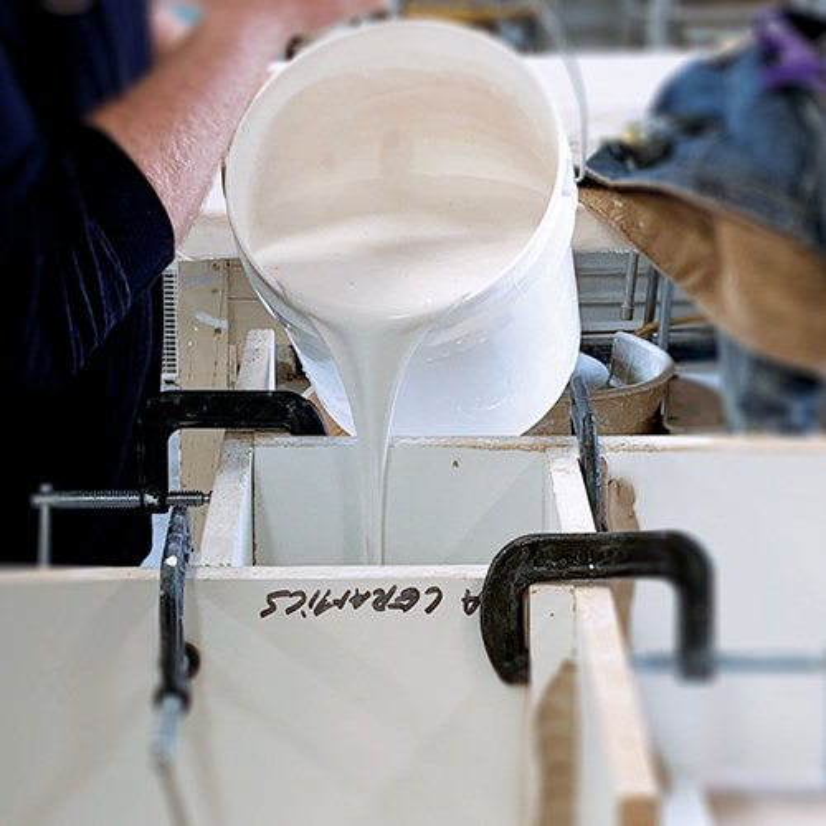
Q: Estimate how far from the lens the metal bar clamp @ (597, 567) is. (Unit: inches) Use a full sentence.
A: The distance from the camera to the metal bar clamp @ (597, 567) is 43.6 inches.
